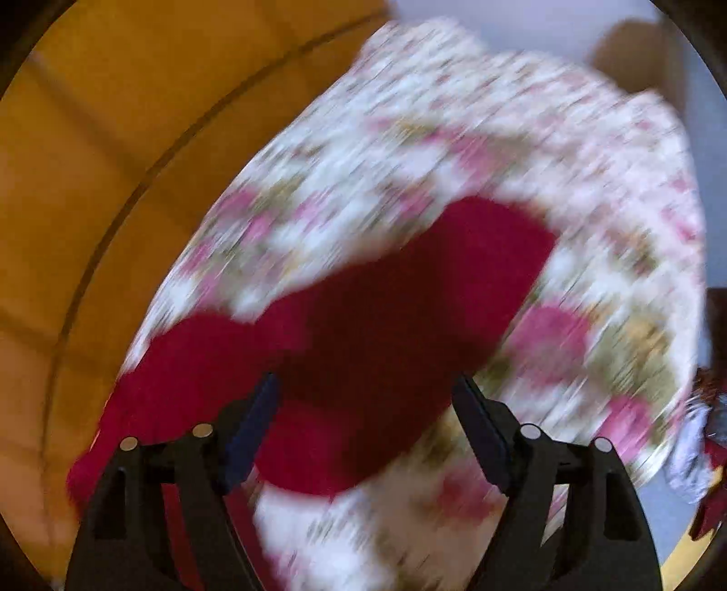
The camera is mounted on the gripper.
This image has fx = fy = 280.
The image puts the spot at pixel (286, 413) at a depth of two hundred fourteen millimetres.
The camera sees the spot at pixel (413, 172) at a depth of two hundred eighty-three millimetres.
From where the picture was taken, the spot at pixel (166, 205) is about three hundred seventy-five millimetres away.
